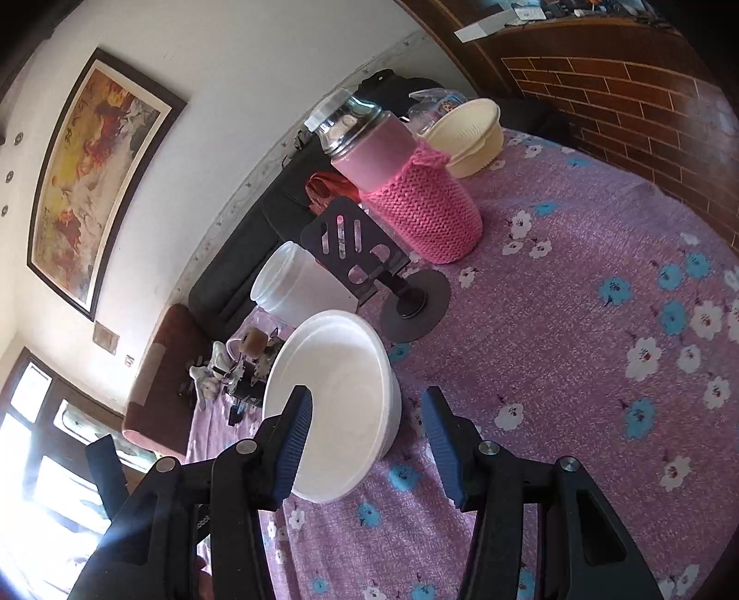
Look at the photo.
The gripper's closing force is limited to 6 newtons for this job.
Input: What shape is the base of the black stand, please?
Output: Round and flat, like a disc.
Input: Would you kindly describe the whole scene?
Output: A black two-fingered gripper is over a table covered with a purple cloth patterned with white and blue flowers. On the cloth are various household items, including a white bowl, a black stand and a flask in a knitted cover. Behind the table are a dark sofa and a framed picture on a pale wall, and the view is tilted.
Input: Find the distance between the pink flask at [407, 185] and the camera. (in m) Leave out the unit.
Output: 0.205
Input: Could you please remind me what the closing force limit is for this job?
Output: The closing force limit is 6 newtons.
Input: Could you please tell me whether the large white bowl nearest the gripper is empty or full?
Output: The large white bowl looks empty.
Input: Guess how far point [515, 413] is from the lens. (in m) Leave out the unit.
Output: 0.160
